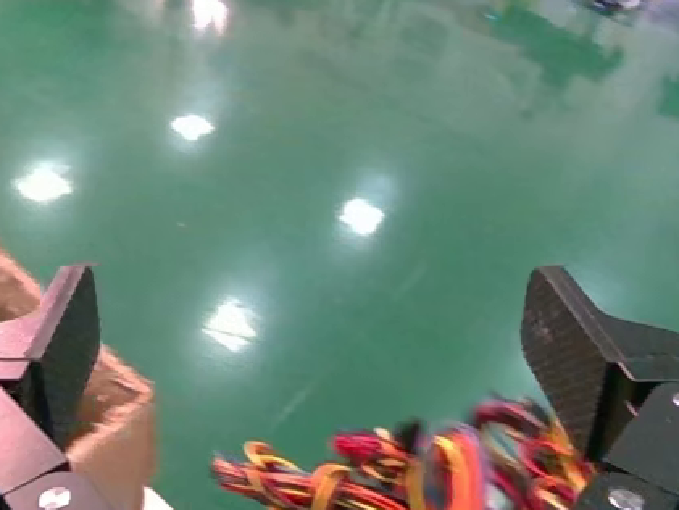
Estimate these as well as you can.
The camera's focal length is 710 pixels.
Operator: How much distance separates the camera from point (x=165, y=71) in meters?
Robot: 2.94 m
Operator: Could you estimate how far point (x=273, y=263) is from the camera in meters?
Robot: 2.18 m
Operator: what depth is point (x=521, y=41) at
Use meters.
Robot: 4.68 m
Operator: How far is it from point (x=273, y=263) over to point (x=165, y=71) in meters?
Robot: 1.23 m
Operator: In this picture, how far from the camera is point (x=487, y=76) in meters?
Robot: 3.98 m
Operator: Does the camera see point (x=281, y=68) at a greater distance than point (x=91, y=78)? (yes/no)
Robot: yes
